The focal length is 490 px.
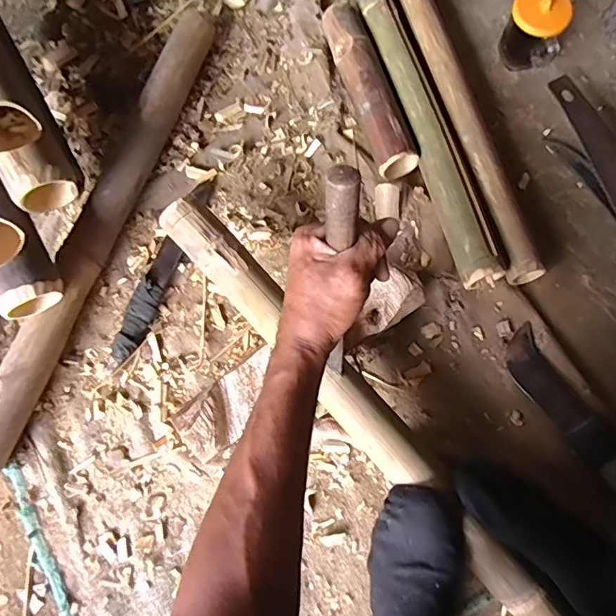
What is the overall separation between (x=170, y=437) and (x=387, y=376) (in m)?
0.273

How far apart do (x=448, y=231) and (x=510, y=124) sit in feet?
0.714

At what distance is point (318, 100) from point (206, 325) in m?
0.363

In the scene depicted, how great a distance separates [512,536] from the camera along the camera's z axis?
1.610ft

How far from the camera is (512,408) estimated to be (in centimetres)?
59.2

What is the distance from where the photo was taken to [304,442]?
36.0 centimetres

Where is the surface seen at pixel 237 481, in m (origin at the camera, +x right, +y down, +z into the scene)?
(-0.047, 0.117, 0.330)

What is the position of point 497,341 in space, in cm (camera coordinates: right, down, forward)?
(24.2, 4.3, 61.5)

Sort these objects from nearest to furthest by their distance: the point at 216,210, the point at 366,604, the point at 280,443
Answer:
the point at 280,443 → the point at 366,604 → the point at 216,210

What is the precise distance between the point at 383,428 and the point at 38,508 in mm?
405

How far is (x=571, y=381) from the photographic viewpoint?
59.4 centimetres

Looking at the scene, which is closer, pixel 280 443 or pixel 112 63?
pixel 280 443

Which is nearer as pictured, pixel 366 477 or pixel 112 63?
pixel 366 477

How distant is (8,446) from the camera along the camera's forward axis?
0.554 meters

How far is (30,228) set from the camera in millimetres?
554

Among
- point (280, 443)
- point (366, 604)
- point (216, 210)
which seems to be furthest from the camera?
point (216, 210)

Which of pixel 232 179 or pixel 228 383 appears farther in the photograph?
pixel 232 179

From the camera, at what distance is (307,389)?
0.367m

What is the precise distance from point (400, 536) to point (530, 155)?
0.540 metres

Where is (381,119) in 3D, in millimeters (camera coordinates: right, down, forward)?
(97, -250, 644)

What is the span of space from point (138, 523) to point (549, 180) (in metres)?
0.697

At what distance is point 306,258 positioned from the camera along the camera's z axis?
385mm

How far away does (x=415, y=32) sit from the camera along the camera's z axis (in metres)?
0.702
